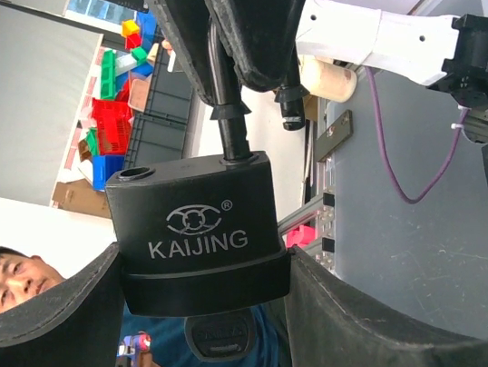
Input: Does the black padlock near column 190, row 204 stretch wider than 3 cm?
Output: yes
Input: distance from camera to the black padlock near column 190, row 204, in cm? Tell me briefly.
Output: Approximately 12.0 cm.
